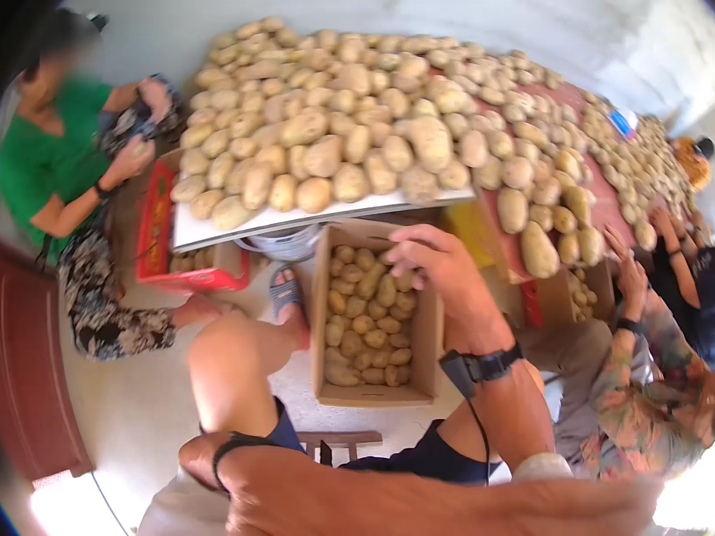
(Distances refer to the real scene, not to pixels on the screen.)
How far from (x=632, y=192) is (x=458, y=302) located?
2.808 feet

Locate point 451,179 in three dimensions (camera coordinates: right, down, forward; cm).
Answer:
(16.6, -16.0, 45.3)

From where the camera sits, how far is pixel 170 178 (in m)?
0.670

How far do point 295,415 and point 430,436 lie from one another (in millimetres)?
463

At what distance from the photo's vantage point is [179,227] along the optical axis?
0.431 meters

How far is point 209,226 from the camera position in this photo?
0.415 metres

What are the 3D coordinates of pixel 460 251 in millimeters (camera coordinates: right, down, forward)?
(123, -20, 314)

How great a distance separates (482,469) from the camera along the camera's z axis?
31.3 centimetres

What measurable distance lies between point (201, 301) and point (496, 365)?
767mm

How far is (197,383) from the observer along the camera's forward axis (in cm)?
27.8

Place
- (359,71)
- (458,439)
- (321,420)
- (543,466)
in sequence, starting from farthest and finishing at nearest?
(321,420)
(359,71)
(458,439)
(543,466)

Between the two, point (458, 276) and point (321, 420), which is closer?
point (458, 276)

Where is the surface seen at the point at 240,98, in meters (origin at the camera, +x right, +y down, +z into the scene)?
(-0.270, -0.375, 0.486)

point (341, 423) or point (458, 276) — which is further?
point (341, 423)

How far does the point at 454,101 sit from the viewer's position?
45.9 cm

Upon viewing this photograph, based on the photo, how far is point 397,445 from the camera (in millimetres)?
738

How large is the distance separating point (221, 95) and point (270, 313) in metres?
0.599

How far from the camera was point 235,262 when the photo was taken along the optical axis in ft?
2.163

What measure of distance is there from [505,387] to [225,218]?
19.05 inches

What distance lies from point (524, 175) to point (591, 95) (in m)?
0.897

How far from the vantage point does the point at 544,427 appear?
250 mm

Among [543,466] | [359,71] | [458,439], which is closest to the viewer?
[543,466]
